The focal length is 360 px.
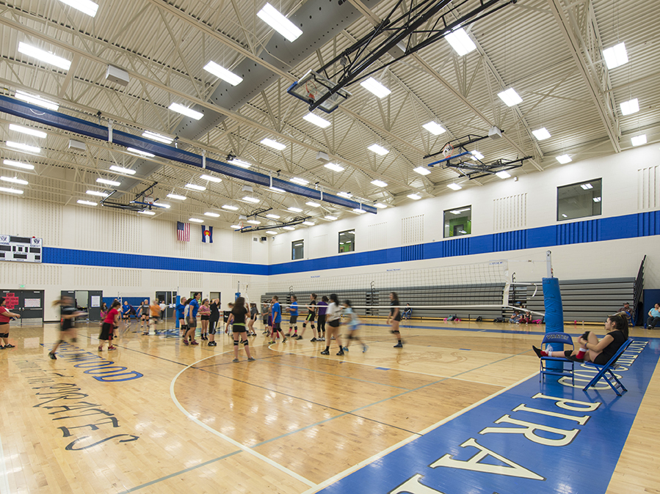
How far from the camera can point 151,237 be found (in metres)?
27.2

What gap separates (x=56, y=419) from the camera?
444 centimetres

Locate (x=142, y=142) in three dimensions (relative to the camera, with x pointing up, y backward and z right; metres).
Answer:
(3.91, -13.21, -7.01)

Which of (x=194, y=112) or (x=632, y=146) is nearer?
(x=194, y=112)

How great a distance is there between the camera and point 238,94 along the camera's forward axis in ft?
35.3

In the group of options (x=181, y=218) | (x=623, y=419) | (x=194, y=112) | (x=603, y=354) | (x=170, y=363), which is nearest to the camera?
(x=623, y=419)

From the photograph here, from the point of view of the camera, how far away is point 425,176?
21.5 metres

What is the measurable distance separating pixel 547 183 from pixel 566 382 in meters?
15.2

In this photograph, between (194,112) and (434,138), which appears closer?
(194,112)

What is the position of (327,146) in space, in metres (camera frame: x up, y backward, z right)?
(4.41, -15.76, -0.12)

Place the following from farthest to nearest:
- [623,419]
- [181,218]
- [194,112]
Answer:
[181,218], [194,112], [623,419]

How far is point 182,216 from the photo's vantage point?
27.6 m

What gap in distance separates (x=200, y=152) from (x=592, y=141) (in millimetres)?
18107

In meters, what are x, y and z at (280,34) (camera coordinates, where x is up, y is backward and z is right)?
(5.38, -9.08, -1.28)

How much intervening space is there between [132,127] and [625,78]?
17616mm

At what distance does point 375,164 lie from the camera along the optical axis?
1824cm

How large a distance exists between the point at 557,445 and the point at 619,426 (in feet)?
3.72

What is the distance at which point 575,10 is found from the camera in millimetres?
9615

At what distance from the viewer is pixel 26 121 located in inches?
549

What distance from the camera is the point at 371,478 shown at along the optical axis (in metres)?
3.08

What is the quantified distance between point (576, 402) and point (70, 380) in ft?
27.7

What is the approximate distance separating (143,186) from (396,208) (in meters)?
16.5

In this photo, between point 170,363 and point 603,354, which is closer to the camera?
point 603,354
